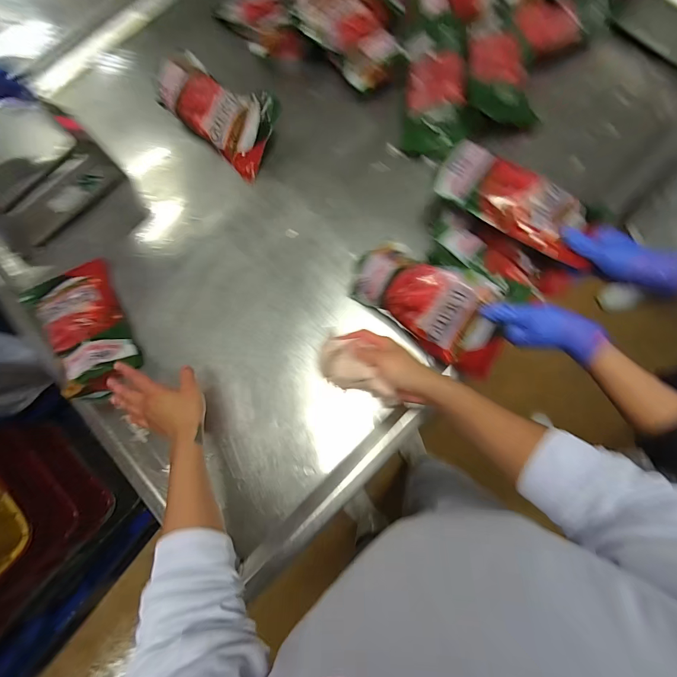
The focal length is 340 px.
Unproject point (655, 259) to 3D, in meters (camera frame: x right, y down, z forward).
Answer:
(0.422, -0.105, 0.447)

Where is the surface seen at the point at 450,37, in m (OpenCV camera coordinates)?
(0.217, -0.586, 0.653)

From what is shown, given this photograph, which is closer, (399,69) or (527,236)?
(527,236)

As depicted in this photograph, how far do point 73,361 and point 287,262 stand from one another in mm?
403

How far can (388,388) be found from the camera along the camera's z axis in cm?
45.2

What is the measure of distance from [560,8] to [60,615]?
2147 millimetres

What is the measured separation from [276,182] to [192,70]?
9.97 inches

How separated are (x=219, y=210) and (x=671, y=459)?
80.3 cm

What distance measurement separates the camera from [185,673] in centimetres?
27.3

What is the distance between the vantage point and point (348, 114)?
0.699m

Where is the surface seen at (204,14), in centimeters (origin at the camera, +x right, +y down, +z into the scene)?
(-31.9, -77.2, 80.1)

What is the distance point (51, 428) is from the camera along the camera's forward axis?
3.334 ft

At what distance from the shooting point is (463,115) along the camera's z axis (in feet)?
2.171

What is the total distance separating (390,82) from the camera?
67.9 cm

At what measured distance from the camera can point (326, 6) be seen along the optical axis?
691mm

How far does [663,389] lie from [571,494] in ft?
0.645

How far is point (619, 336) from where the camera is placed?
1388mm

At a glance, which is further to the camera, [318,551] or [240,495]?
[318,551]

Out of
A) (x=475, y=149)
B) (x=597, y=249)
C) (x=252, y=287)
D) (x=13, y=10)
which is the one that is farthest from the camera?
(x=13, y=10)

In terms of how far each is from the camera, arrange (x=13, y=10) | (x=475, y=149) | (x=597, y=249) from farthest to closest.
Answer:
(x=13, y=10), (x=475, y=149), (x=597, y=249)

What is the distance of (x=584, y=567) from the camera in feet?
0.740

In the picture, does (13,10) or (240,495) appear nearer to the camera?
(240,495)

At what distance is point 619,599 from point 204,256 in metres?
0.719
